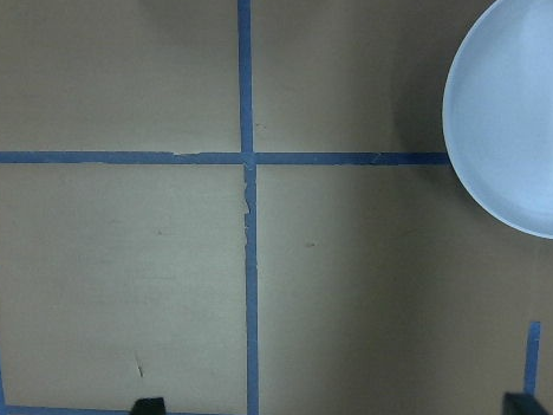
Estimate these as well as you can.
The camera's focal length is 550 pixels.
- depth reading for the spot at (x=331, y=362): 48.3 cm.
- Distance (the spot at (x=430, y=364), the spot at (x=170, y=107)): 31.3 cm.
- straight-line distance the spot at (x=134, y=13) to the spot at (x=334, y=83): 17.0 cm.
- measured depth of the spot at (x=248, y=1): 43.1 cm.
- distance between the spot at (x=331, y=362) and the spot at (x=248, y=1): 31.1 cm.
